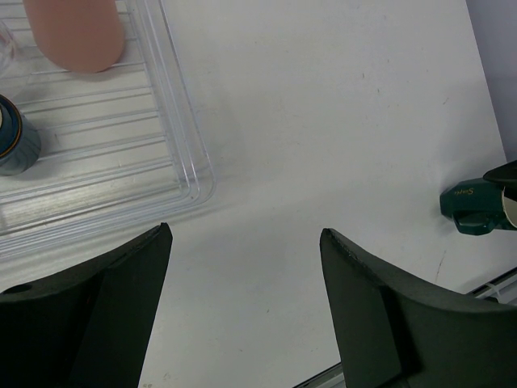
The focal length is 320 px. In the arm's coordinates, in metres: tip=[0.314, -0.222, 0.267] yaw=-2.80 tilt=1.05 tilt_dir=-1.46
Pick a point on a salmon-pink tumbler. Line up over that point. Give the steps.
Salmon-pink tumbler: pixel (77, 33)
Spot straight below the gripper: (177, 234)
Gap right in the image ≈ -0.107 m
Gap up in the image ≈ 0.178 m
Image right, in the arm's axes = (cos(yaw), sin(yaw)) = (cos(-2.80), sin(-2.80)) = (-0.942, -0.335)
Image up, in the arm's axes = (-sin(yaw), cos(yaw)) = (0.335, -0.942)
Move = gap right · image right + gap up · image up = -0.107 · (-0.942, -0.335) + 0.178 · (0.335, -0.942) = (0.160, -0.132) m
Target = tip + move = (0.314, -0.222) + (0.160, -0.132) = (0.474, -0.354) m
Distance to move = √(0.160² + (-0.132)²) = 0.207 m
Lined up before the move (within 0.02 m)? 0.207 ≥ 0.02, so no
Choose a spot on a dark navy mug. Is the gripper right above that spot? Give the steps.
Dark navy mug: pixel (12, 137)
Spot straight below the gripper: (177, 234)
Gap right in the image ≈ -0.148 m
Gap up in the image ≈ 0.076 m
Image right, in the arm's axes = (cos(yaw), sin(yaw)) = (cos(-2.80), sin(-2.80)) = (-0.942, -0.335)
Image up, in the arm's axes = (-sin(yaw), cos(yaw)) = (0.335, -0.942)
Move = gap right · image right + gap up · image up = -0.148 · (-0.942, -0.335) + 0.076 · (0.335, -0.942) = (0.165, -0.022) m
Target = tip + move = (0.314, -0.222) + (0.165, -0.022) = (0.479, -0.244) m
Distance to move = √(0.165² + (-0.022)²) = 0.166 m
Lined up (within 0.02 m)? 0.166 ≥ 0.02, so no
